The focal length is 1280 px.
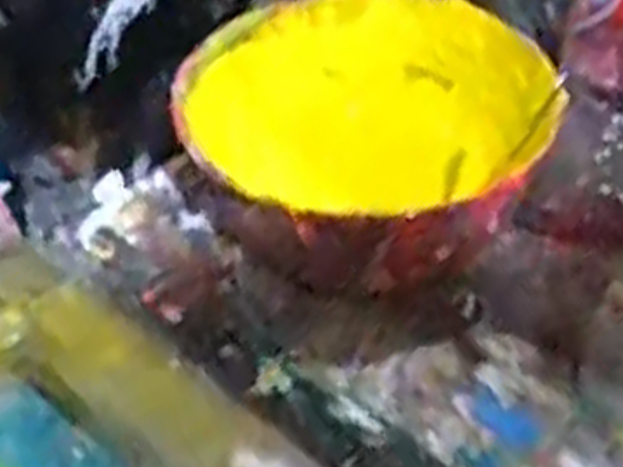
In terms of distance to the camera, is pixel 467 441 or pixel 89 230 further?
pixel 89 230

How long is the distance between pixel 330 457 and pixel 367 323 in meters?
0.075

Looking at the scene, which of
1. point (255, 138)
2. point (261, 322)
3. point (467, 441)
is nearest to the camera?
point (467, 441)

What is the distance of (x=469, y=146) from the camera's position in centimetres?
64.2

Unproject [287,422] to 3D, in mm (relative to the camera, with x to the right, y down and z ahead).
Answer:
(-10, 82, 552)

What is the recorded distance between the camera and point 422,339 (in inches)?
22.82

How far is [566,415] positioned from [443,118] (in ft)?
0.574

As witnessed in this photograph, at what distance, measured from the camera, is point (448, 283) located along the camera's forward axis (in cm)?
57.7

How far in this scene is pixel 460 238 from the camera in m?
0.565

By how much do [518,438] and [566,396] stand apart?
3.1 centimetres

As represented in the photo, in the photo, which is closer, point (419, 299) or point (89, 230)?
point (419, 299)

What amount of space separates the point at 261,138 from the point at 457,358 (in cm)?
17.0

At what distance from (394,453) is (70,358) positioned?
14.0cm

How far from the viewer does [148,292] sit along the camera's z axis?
0.623 m

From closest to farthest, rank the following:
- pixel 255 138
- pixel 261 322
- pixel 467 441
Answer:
pixel 467 441 < pixel 261 322 < pixel 255 138

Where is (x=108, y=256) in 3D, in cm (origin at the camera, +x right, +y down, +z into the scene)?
(-10.2, 1.1, 64.8)

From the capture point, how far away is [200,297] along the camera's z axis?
61.4 centimetres

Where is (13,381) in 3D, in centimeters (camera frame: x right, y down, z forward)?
(-12.9, 6.4, 55.6)

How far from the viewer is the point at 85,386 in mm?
528

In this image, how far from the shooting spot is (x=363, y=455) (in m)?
0.534

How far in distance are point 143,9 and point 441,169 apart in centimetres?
17.7

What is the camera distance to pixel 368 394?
559 mm
